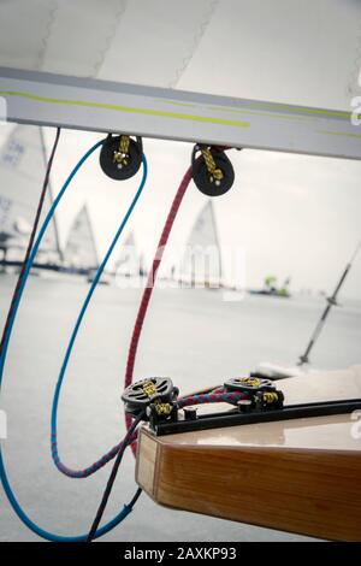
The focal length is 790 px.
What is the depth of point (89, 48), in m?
1.171
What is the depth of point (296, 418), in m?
1.008
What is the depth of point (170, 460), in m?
0.882
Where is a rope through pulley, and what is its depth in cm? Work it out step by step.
Position in the image: (120, 157)
Opposite edges: (112, 178), (129, 136)
Apparent size = sqrt((129 - 112)**2 + (178 - 136)**2) = 45 px
Actual size ~ 6.7 cm
Depth = focal length * actual size / apparent size = 790 * 6.7 / 45 = 117.6 cm
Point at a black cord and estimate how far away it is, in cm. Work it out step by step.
Position in the image: (113, 479)
Opposite edges: (90, 541), (141, 413)
Apparent size = sqrt((141 - 90)**2 + (541 - 413)**2) = 138 px
Actual size ~ 17.3 cm
Depth = focal length * actual size / apparent size = 790 * 17.3 / 138 = 99.0 cm
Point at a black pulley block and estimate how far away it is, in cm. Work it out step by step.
Position in the image: (148, 394)
Opposite edges: (124, 401), (177, 388)
Apparent size = sqrt((177 - 124)**2 + (401 - 388)**2) = 55 px
Actual size ~ 6.7 cm
Depth = focal length * actual size / apparent size = 790 * 6.7 / 55 = 96.2 cm
